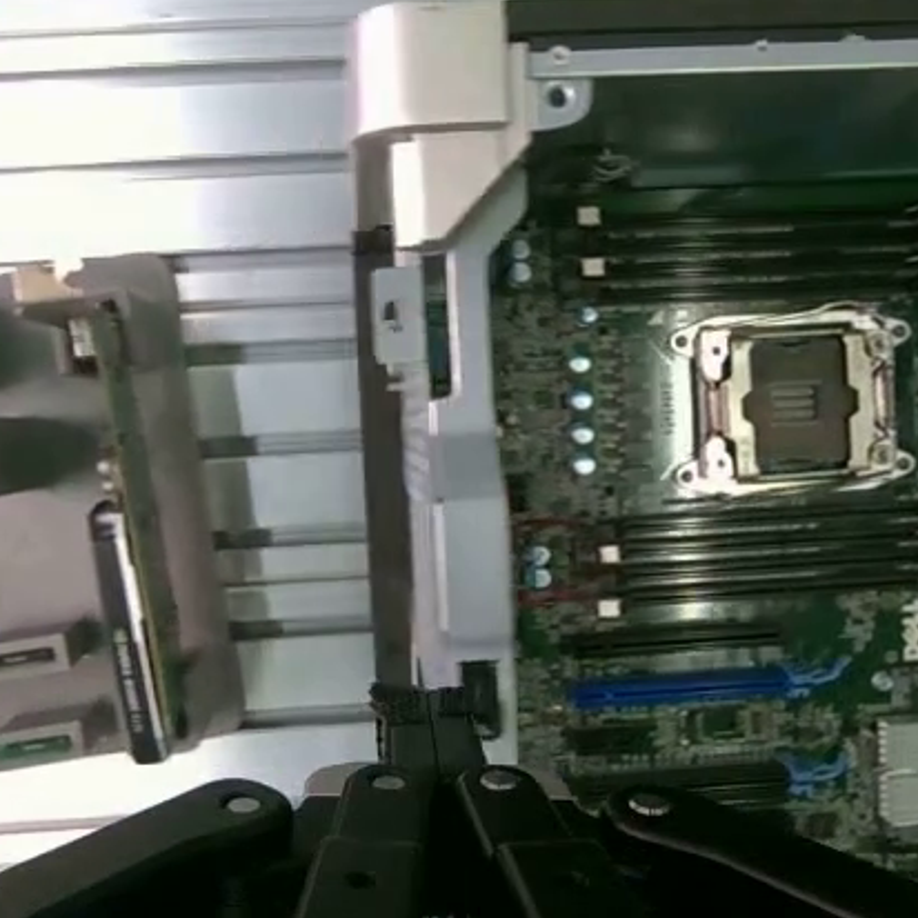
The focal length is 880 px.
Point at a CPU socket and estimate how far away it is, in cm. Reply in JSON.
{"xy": [790, 387], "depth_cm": 36.5}
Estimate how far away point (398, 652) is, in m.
0.37
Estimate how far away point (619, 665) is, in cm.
37.0
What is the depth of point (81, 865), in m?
0.09
